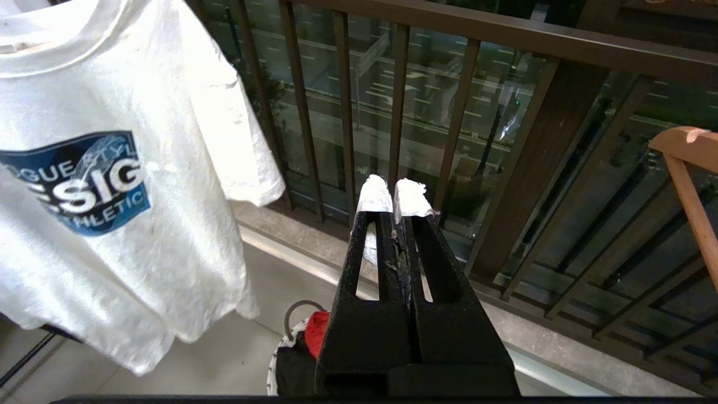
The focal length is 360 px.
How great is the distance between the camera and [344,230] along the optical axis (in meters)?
1.245

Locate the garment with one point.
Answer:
(111, 197)

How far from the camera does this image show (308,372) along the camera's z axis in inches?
35.17
